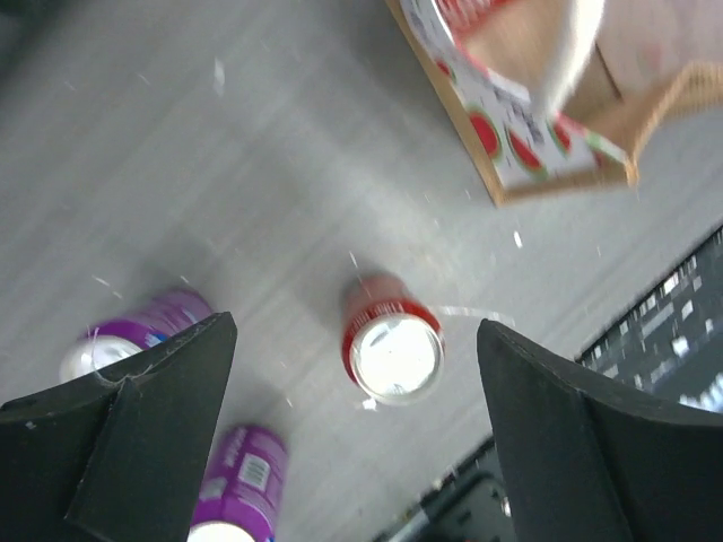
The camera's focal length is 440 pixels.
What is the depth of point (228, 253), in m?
0.358
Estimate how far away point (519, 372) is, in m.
0.110
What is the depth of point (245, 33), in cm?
33.1
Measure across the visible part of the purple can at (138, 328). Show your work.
Real span ~ 11.2 cm
Edges: (62, 364), (203, 298)
Span in pixels = sqrt((203 - 62)**2 + (364 - 298)**2) = 156 px
